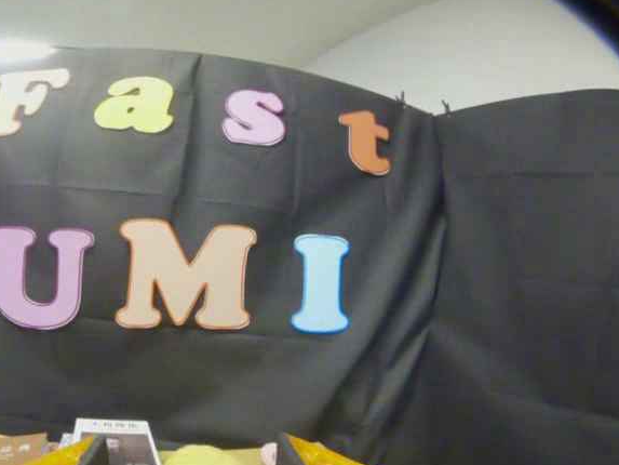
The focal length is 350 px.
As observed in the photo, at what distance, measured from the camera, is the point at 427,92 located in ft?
4.862

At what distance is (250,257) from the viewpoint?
3.162 feet

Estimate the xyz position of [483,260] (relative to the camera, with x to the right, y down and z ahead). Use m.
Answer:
(0.581, 0.066, 1.071)

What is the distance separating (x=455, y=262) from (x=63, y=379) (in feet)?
4.217

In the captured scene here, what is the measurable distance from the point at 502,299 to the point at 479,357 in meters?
0.212

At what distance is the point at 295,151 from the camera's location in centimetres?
111.4

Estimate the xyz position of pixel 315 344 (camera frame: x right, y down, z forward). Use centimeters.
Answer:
(2.8, 36.0, 97.1)

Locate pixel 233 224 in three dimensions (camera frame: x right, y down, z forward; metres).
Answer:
(-0.207, -0.028, 0.969)

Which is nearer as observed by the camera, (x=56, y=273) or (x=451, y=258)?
(x=56, y=273)

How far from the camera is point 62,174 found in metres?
0.807

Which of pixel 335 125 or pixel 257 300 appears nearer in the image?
pixel 257 300

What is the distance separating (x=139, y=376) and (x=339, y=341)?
58.0 cm

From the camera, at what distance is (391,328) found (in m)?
1.072

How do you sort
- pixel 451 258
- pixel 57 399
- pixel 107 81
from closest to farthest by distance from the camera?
1. pixel 57 399
2. pixel 107 81
3. pixel 451 258

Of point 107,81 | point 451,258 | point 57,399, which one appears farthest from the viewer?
point 451,258

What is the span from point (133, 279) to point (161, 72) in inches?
31.50

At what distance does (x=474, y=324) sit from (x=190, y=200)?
37.57 inches

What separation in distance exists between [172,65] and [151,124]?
316 millimetres

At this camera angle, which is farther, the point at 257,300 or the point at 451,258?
the point at 451,258

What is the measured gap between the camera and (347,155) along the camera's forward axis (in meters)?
1.193

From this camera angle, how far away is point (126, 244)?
2.746ft

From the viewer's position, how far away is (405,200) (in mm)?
1220

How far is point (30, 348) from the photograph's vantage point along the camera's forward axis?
661 millimetres
